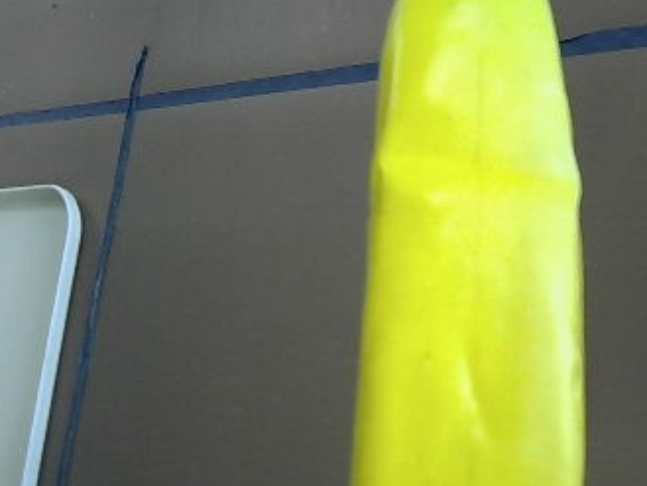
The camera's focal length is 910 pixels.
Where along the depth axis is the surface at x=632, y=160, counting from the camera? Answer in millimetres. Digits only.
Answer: 362
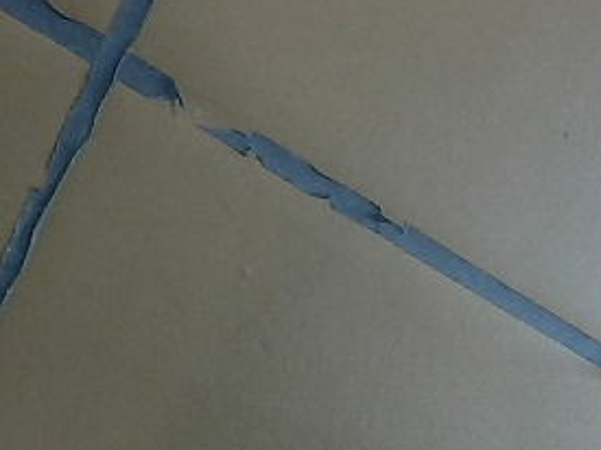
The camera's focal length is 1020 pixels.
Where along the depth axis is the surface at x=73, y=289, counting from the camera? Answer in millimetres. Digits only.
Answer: 324
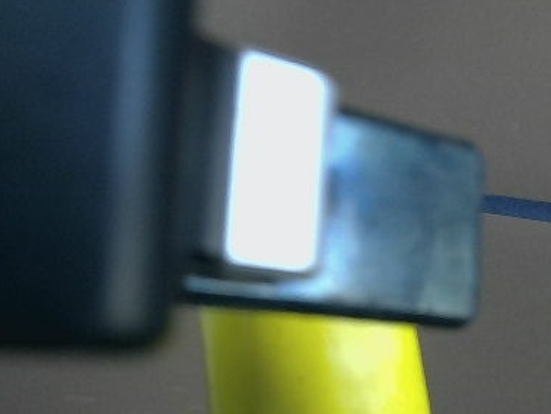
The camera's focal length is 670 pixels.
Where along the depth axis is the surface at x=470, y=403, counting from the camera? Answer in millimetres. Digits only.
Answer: 331
